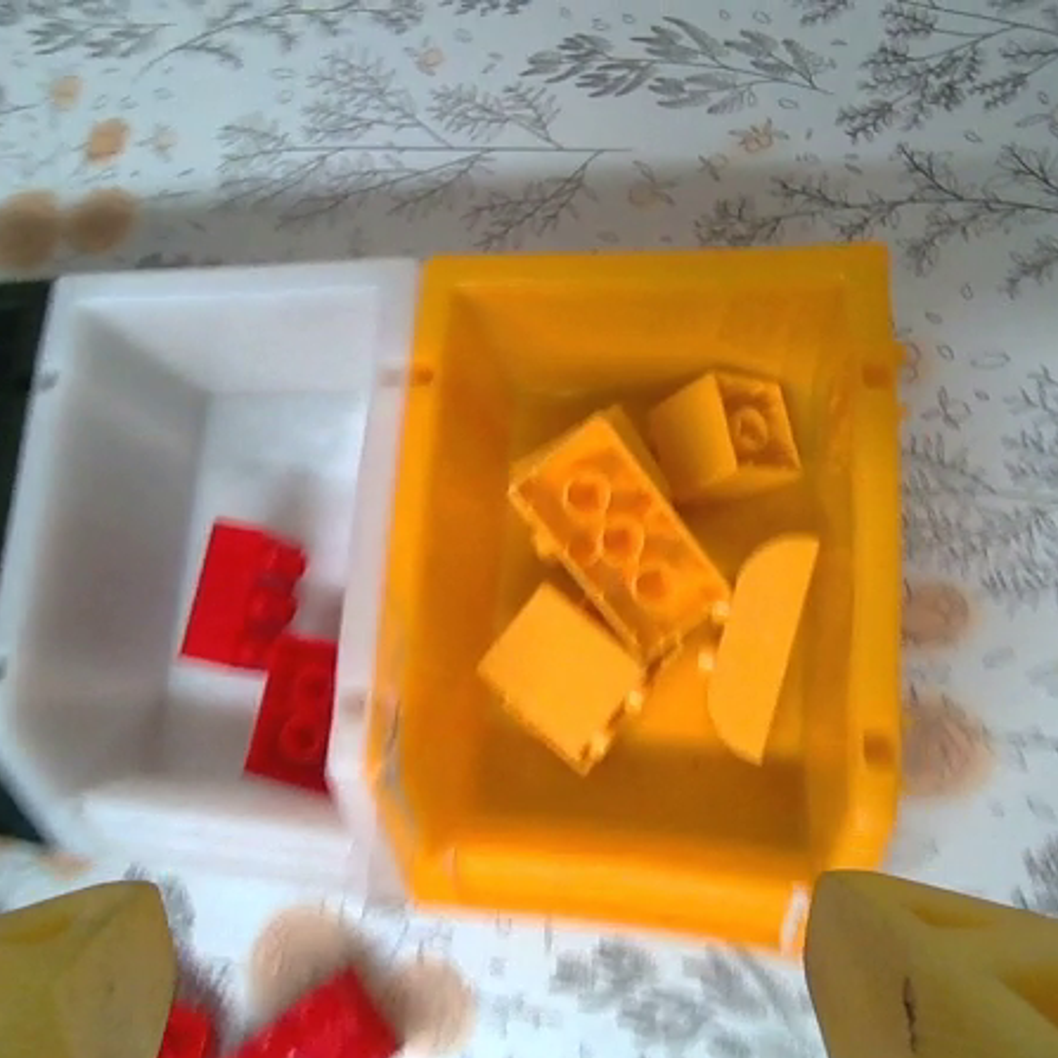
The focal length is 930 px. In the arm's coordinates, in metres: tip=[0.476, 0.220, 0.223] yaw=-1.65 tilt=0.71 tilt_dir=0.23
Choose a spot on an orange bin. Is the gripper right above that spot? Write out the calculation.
Orange bin: at (685, 839)
Spot straight below the gripper: (647, 832)
Offset right in the image ≈ 0.010 m
Offset up in the image ≈ -0.002 m
Image right, in the arm's axes = (cos(yaw), sin(yaw)) = (cos(-1.65), sin(-1.65)) = (-0.079, -0.997)
Image up, in the arm's axes = (-sin(yaw), cos(yaw)) = (0.997, -0.079)
Move = offset right · image right + offset up · image up = 0.010 · (-0.079, -0.997) + (-0.002) · (0.997, -0.079) = (-0.003, -0.010) m
Goal = tip + move = (0.476, 0.220) + (-0.003, -0.010) = (0.473, 0.210) m
Distance to move = √((-0.003)² + (-0.010)²) = 0.010 m
Lined up (within 0.02 m)? 0.010 < 0.02, so yes
